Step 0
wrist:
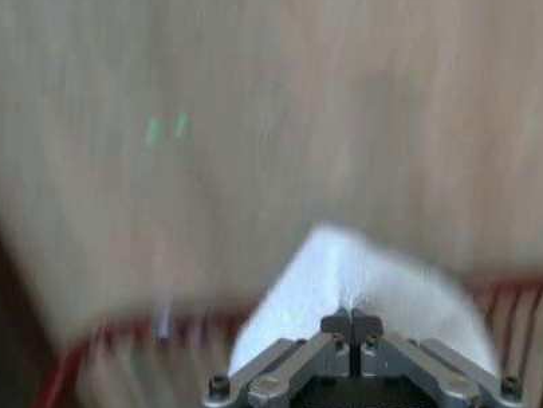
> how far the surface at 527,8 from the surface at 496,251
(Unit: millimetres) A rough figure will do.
137
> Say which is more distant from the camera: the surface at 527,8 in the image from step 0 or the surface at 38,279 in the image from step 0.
surface at 38,279 in the image from step 0
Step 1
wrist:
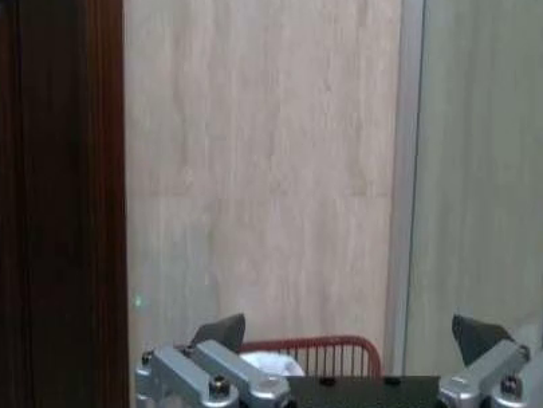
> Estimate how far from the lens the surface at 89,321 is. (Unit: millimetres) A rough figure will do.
783
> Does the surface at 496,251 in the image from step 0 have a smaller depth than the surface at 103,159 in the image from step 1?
Yes.
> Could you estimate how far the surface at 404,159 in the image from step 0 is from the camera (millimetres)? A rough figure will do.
285
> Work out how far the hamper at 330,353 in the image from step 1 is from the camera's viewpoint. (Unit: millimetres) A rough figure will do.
819
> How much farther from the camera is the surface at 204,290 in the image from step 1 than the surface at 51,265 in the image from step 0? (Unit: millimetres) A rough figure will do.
456
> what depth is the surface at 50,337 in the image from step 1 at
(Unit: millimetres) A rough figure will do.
883
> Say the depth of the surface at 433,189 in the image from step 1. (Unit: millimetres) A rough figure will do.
752
